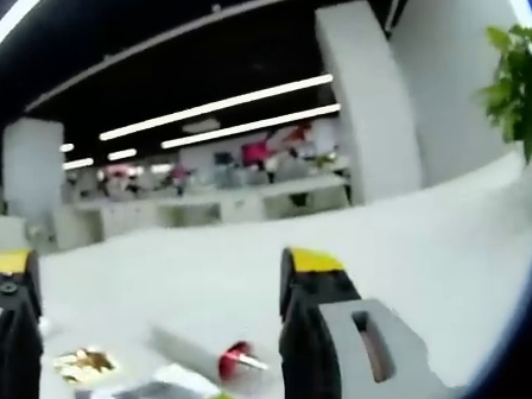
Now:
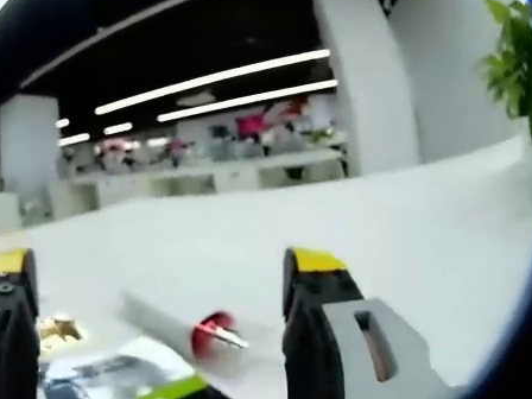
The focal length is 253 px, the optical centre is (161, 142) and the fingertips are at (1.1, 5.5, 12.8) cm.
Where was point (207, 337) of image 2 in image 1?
[232, 363]
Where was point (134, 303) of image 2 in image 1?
[162, 333]
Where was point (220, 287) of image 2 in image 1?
[234, 317]
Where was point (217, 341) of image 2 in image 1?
[241, 365]
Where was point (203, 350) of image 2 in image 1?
[229, 374]
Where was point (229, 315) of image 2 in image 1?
[249, 343]
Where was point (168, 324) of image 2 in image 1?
[196, 354]
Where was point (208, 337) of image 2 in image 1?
[233, 363]
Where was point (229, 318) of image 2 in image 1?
[249, 346]
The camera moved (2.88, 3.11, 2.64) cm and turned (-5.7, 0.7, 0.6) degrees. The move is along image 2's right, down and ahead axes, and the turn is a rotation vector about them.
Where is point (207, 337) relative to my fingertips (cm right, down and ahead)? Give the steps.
In image 1: (232, 363)
Lens distortion: too large to triangulate
Depth: about 14.5 cm
Right of the camera: about 3.4 cm
Down from the camera: about 14.7 cm
From the fingertips = (right, down, depth) - fingertips = (3.4, 14.7, 14.5) - (1.1, 5.5, 12.8) = (2.3, 9.2, 1.7) cm
Between the fingers? no
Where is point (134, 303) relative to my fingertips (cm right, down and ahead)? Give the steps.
In image 1: (162, 333)
Lens distortion: too large to triangulate
Depth: about 21.9 cm
Right of the camera: about -2.8 cm
Down from the camera: about 16.5 cm
From the fingertips = (right, down, depth) - fingertips = (-2.8, 16.5, 21.9) - (1.1, 5.5, 12.8) = (-3.9, 11.0, 9.1) cm
Between the fingers? no
